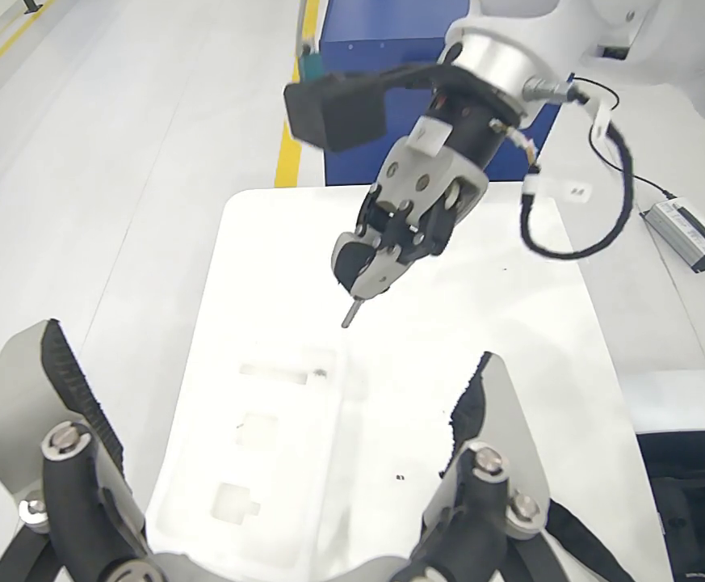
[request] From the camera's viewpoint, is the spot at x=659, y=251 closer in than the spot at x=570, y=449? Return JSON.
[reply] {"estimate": false}
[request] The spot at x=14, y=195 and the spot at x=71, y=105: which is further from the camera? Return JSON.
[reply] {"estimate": "spot at x=71, y=105"}
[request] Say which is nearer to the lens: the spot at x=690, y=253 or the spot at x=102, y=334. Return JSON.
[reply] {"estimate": "spot at x=102, y=334"}
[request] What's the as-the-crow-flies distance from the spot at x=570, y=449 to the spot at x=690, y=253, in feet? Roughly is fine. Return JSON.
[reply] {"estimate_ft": 4}
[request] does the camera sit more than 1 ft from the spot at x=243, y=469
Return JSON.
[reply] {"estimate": true}
